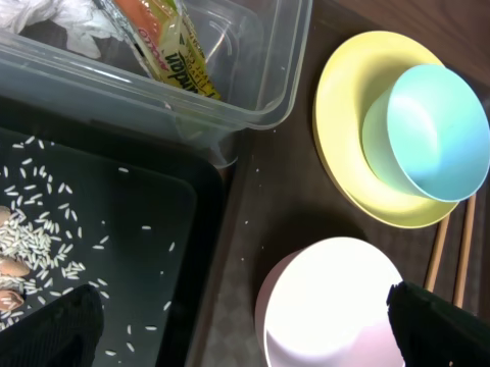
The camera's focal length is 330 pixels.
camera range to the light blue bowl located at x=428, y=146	322 millimetres
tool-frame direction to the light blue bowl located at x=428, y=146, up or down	down
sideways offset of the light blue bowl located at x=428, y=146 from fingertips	181 millimetres to the right
